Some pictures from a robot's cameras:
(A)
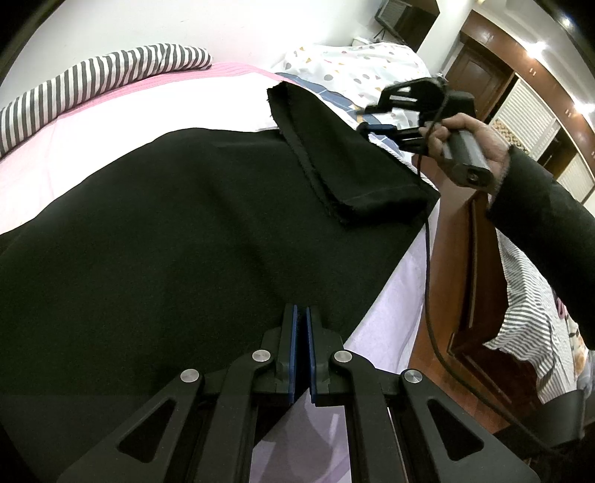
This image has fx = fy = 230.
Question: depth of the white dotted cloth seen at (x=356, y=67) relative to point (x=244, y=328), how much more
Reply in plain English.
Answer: Along the viewing axis, the white dotted cloth seen at (x=356, y=67) lies beyond point (x=244, y=328) by 55.7 centimeters.

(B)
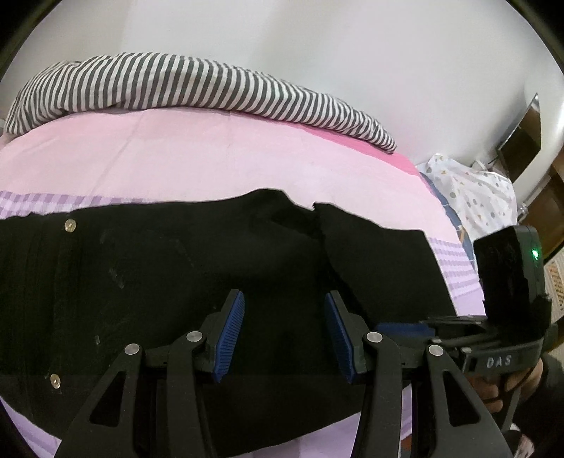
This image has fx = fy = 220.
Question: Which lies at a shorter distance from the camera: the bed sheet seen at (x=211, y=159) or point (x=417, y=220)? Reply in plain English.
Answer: Out of the bed sheet seen at (x=211, y=159) and point (x=417, y=220), closest to the camera is the bed sheet seen at (x=211, y=159).

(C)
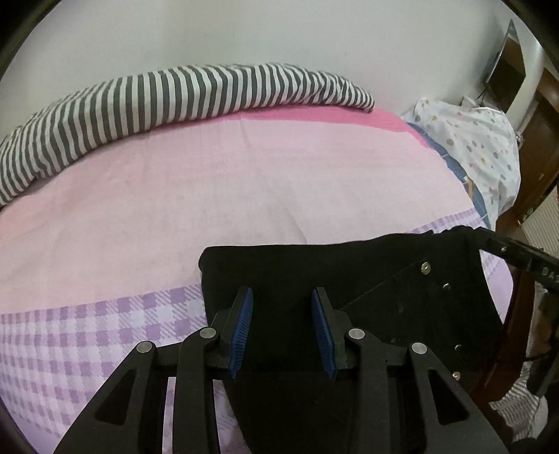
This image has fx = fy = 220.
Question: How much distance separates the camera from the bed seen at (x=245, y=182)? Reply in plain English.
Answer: In camera coordinates, the bed seen at (x=245, y=182) has a depth of 22.4 centimeters.

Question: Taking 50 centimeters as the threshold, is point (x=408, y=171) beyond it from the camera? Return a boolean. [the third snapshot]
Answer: False

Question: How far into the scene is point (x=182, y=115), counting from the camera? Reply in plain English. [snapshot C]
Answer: The z-distance from the camera to point (x=182, y=115) is 27.0 centimeters.

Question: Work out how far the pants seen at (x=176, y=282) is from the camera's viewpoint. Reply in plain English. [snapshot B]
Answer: The z-distance from the camera to the pants seen at (x=176, y=282) is 14.1 centimeters.

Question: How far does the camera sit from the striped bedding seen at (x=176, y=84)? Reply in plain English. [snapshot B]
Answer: Relative to the camera, the striped bedding seen at (x=176, y=84) sits at a depth of 26.2 centimeters.

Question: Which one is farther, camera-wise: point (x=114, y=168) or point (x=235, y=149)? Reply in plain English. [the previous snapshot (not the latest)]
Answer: Of the pair point (x=114, y=168) and point (x=235, y=149), the one farther out is point (x=235, y=149).

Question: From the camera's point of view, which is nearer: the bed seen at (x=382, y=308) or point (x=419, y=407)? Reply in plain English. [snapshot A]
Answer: Weighing the bed seen at (x=382, y=308) against point (x=419, y=407) for camera distance, the nearer is point (x=419, y=407).

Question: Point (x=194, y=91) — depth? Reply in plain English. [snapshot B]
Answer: Seen from the camera, point (x=194, y=91) lies at a depth of 28.7 centimeters.

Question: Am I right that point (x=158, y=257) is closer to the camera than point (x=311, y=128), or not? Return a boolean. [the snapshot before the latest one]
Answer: True

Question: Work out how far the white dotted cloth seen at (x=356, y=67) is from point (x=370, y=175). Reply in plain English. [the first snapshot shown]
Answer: Point (x=370, y=175) lies at a distance from the white dotted cloth seen at (x=356, y=67) of about 80.9 centimeters.

